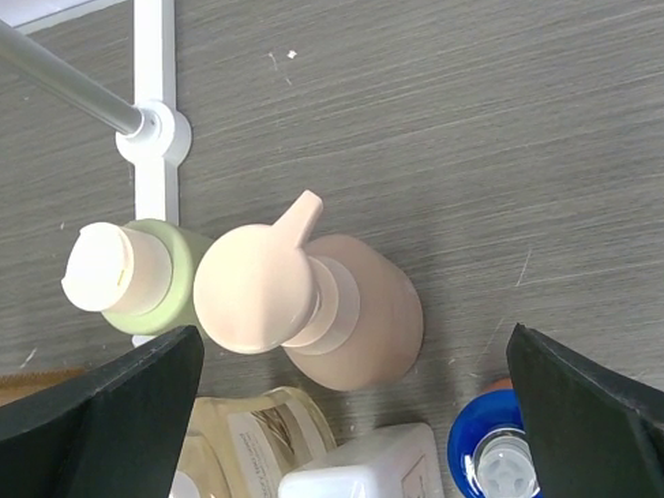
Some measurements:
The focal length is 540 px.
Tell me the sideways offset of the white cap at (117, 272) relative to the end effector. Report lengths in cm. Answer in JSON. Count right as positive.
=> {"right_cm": -12.2}
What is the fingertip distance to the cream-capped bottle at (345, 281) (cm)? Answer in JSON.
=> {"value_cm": 9.6}
